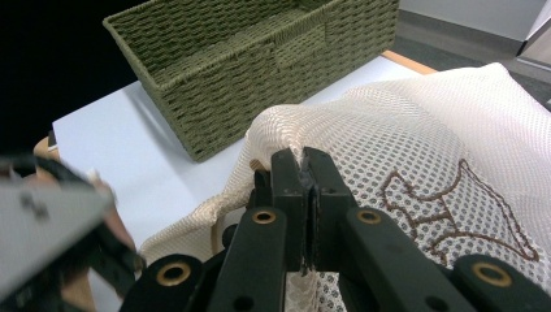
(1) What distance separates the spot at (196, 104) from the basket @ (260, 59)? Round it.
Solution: A straight line from the spot at (196, 104) to the basket @ (260, 59) would be 4 inches long.
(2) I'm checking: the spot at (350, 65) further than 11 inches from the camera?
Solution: yes
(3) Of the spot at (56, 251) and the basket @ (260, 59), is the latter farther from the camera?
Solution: yes
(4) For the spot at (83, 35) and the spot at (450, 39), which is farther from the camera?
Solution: Of the spot at (83, 35) and the spot at (450, 39), the camera is farther from the spot at (450, 39).
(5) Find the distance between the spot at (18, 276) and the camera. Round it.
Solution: The camera's distance to the spot at (18, 276) comes out to 4 inches.
